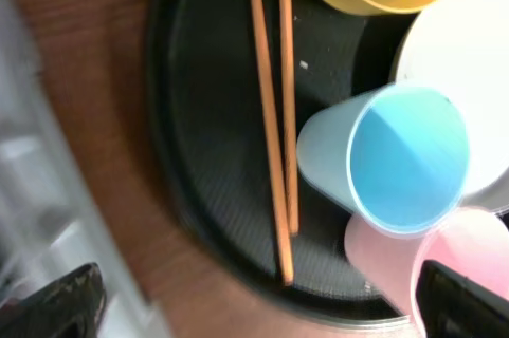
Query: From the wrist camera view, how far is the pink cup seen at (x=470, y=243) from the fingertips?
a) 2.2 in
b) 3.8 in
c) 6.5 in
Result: c
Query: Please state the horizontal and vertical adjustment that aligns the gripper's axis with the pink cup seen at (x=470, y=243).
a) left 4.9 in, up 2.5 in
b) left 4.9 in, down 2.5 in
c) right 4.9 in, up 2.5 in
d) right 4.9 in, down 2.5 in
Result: d
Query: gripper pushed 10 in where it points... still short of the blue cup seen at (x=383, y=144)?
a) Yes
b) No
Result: b
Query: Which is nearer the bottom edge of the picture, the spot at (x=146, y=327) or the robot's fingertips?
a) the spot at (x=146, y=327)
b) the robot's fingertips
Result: a
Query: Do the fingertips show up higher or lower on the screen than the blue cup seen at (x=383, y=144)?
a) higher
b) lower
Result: b
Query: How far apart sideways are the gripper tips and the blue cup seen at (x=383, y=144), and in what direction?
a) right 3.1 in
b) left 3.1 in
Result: a
